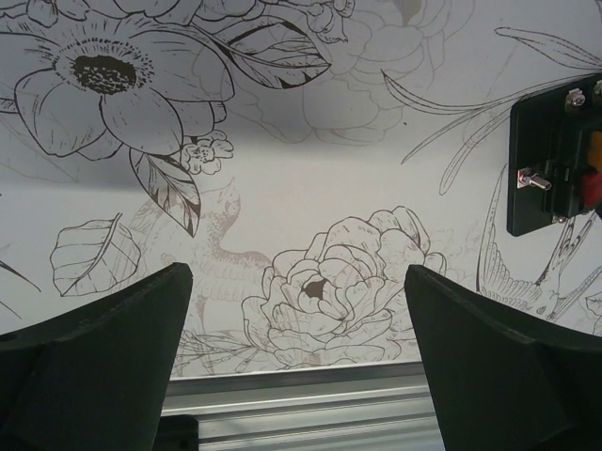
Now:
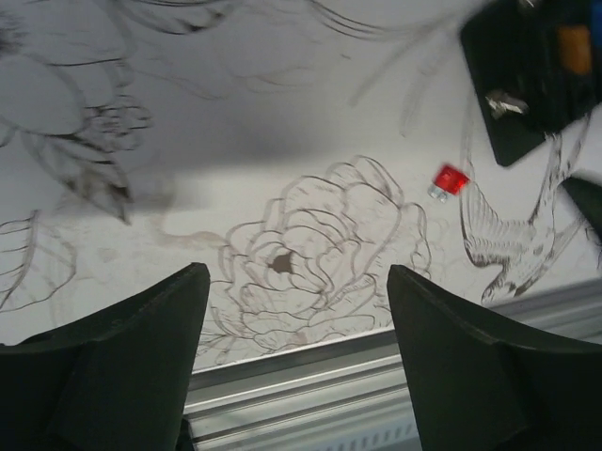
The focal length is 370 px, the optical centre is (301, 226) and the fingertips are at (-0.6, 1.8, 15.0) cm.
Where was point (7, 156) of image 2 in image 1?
[110, 165]
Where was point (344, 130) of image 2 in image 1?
[391, 182]
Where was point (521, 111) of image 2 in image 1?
[544, 187]
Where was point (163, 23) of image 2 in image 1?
[263, 78]
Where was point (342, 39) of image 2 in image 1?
[405, 109]
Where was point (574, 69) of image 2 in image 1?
[597, 169]
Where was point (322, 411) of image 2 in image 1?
[319, 431]
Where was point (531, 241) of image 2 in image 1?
[536, 300]
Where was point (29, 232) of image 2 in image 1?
[108, 231]
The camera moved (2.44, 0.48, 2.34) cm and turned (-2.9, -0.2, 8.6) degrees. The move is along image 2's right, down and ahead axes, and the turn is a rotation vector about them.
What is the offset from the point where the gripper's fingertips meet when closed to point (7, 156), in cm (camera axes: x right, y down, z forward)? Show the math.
In image 1: (110, 165)
Lens distortion: small
Corrected for the turn = (110, 165) rotated by (2.9, 0.2, -8.6) degrees = (102, 175)
Disparity in x = 102 − 7 = 95 px
Pixels from centre = 102 − 301 = -199 px
Depth = (focal length × move right − pixels from centre × move ahead) / disparity = (370 × 2.44 − (-199) × 2.34) / 95 = (902.8 − (-465.66)) / 95 = 1368.46 / 95 = 14.4 cm
Right of the camera ≈ -11.6 cm
Down from the camera ≈ -2.8 cm
Offset = (right, down, depth) − fingertips = (-11.6, -2.8, 14.4) − (-0.6, 1.8, 15.0) = (-11.0, -4.6, -0.6) cm
Would closing now pinch that exact spot? no
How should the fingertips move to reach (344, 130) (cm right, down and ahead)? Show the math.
In image 1: (391, 182)
Lens distortion: small
Corrected for the turn = (391, 182) rotated by (2.9, 0.2, -8.6) degrees = (384, 150)
Disparity in x = 384 − 344 = 40 px
Pixels from centre = 384 − 301 = 83 px
Depth = (focal length × move right − pixels from centre × move ahead) / disparity = (370 × 2.44 − 83 × 2.34) / 40 = (902.8 − 194.22) / 40 = 708.58 / 40 = 17.7 cm
Right of the camera = (x − centre x) × depth / focal length = (344 − 301) × 17.7 / 370 = 2.1 cm
Down from the camera = (y − centre y) × depth / focal length = (130 − 226) × 17.7 / 370 = -4.6 cm
Offset = (right, down, depth) − fingertips = (2.1, -4.6, 17.7) − (-0.6, 1.8, 15.0) = (2.7, -6.4, 2.7) cm
Would closing now pinch that exact spot? no
